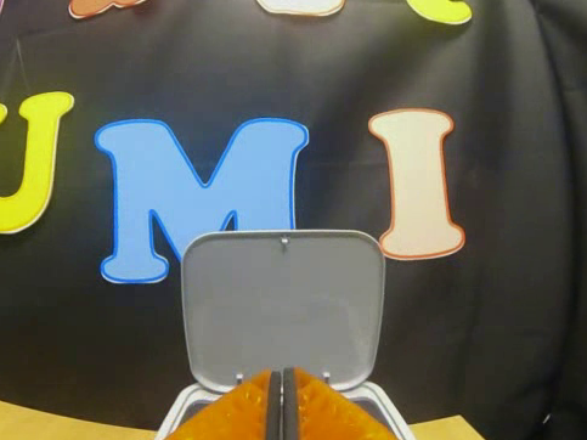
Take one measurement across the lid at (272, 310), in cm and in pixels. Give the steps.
Physical size ≈ 19.6 cm
Opposite edges: (184, 311), (381, 309)
Size in the image = √((381 − 184)² + (311 − 309)²) = 197 px
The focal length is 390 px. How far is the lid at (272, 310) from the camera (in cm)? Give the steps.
Depth = focal length × physical size ÷ size in the image = 390 × 19.6 ÷ 197 = 38.8 cm
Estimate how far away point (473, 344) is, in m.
0.645
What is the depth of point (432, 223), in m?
0.641
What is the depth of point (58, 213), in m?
0.605
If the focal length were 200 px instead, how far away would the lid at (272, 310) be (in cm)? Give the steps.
Depth = focal length × physical size ÷ size in the image = 200 × 19.6 ÷ 197 = 19.9 cm
